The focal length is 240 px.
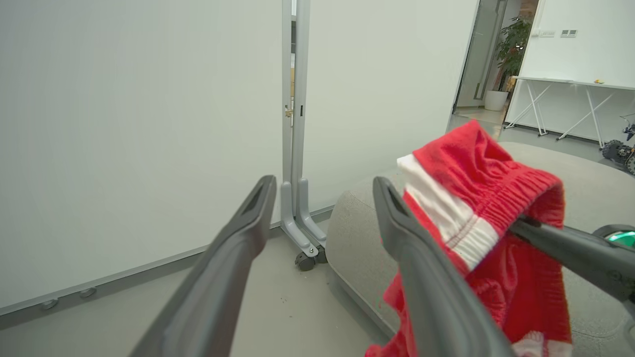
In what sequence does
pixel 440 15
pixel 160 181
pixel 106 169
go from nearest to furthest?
pixel 106 169 → pixel 160 181 → pixel 440 15

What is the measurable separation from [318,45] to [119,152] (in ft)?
1.975

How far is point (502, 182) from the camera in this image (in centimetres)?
13.0

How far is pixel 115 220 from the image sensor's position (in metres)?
0.588

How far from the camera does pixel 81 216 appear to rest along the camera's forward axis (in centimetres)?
54.2

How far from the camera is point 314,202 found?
0.960 m

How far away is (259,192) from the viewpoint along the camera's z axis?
0.312ft

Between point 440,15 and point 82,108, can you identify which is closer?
point 82,108

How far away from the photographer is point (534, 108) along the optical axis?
3.182 m

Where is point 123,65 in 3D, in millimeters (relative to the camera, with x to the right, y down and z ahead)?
(-410, -238, 489)

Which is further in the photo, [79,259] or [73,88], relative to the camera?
[79,259]

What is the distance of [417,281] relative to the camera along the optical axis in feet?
0.225

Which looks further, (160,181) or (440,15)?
(440,15)

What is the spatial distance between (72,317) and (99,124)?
50.5 centimetres

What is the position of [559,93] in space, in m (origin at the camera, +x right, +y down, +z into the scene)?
(3.079, -1.077, 2.920)

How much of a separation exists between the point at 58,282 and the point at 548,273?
90.0 centimetres

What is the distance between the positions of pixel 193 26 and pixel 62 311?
31.28 inches

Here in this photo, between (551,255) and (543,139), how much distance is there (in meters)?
3.943

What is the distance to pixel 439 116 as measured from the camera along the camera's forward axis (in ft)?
4.040

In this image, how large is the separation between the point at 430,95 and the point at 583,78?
3.106 m

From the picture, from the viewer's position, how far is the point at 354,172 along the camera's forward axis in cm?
102.6

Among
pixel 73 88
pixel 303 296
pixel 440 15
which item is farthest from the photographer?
pixel 440 15

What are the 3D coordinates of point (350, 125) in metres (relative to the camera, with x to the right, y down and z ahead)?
(0.125, -0.200, 0.916)
